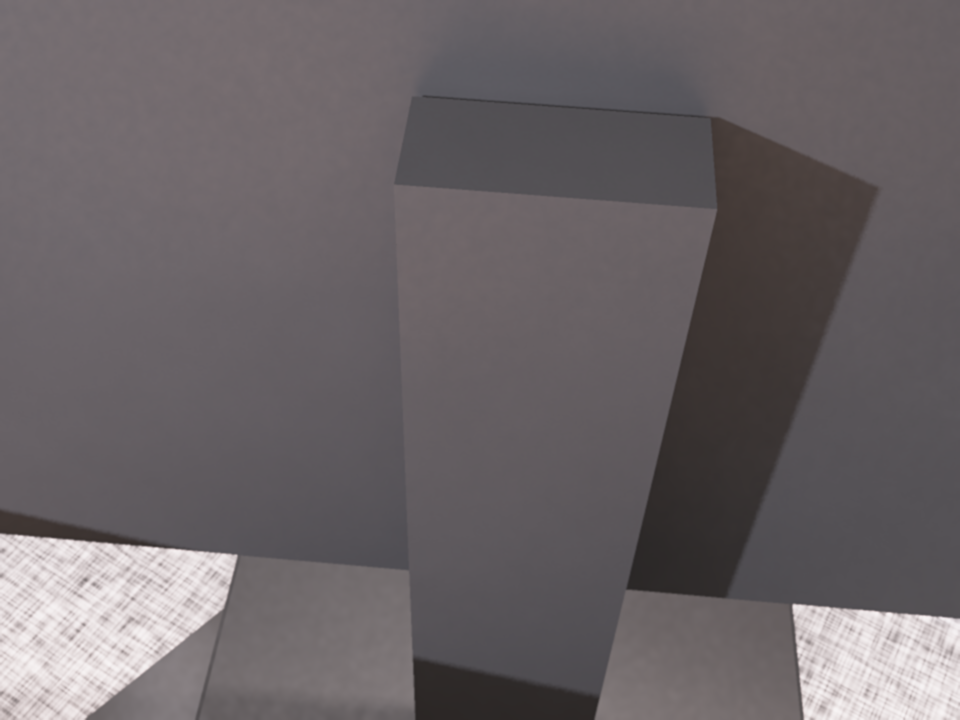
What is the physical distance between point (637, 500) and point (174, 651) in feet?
0.817

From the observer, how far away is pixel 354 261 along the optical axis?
9.84 inches

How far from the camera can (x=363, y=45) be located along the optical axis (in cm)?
20.8

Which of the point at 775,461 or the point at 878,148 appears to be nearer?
the point at 878,148

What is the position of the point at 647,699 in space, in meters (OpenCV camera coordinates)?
(0.061, 0.124, 0.424)

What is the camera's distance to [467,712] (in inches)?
13.98

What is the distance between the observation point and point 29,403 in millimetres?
299

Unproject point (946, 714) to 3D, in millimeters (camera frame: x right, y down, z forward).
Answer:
(175, 133, 435)

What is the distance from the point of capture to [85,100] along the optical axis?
0.223 m

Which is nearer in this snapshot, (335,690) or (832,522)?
(832,522)

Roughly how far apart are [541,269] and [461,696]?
0.181 meters

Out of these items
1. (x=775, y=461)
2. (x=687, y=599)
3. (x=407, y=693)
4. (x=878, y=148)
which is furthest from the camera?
(x=687, y=599)

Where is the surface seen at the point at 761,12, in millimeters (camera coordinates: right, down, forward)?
(48, -59, 197)

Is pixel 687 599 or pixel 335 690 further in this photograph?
pixel 687 599

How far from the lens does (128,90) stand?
8.68 inches

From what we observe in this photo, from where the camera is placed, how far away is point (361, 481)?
0.313 meters

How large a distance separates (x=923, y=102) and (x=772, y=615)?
0.928ft

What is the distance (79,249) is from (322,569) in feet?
0.753

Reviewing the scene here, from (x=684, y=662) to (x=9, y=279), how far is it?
28.3cm

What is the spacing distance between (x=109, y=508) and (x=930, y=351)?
225mm

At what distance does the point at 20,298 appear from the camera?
0.268m

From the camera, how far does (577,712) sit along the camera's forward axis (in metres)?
0.348

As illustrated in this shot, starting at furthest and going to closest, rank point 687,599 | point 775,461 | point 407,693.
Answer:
point 687,599, point 407,693, point 775,461
